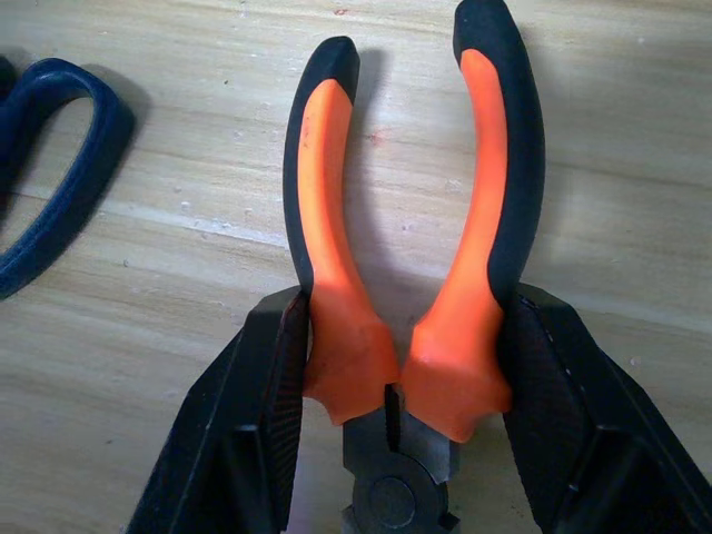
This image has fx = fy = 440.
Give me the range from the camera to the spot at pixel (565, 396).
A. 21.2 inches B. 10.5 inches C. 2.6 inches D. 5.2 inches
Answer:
C. 2.6 inches
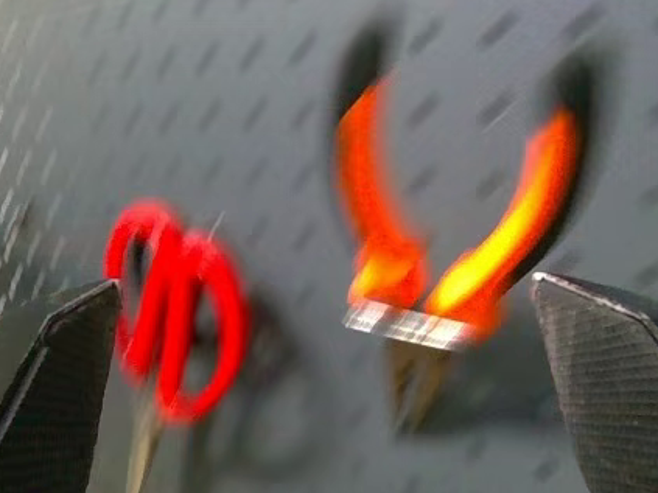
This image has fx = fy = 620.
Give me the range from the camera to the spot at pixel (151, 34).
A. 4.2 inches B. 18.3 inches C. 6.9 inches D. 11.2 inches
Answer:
D. 11.2 inches
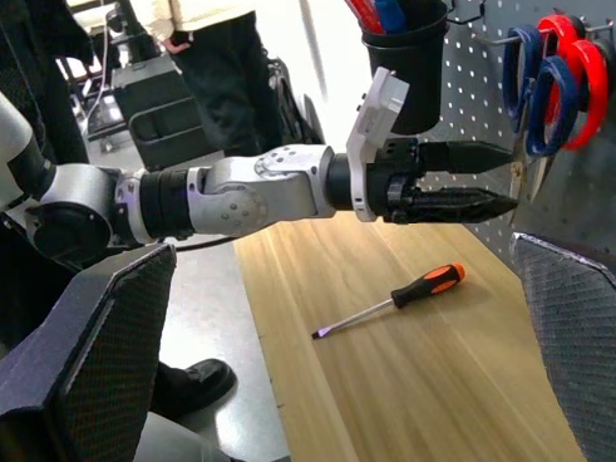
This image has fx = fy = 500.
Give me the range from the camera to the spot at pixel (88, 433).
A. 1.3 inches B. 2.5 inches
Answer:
B. 2.5 inches
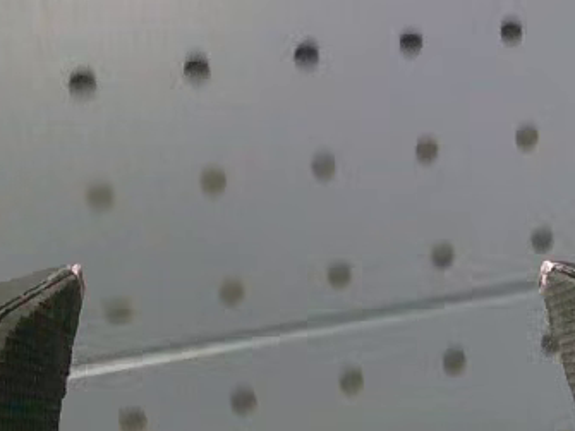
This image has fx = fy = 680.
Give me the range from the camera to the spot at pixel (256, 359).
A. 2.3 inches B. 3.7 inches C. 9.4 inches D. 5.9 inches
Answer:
D. 5.9 inches
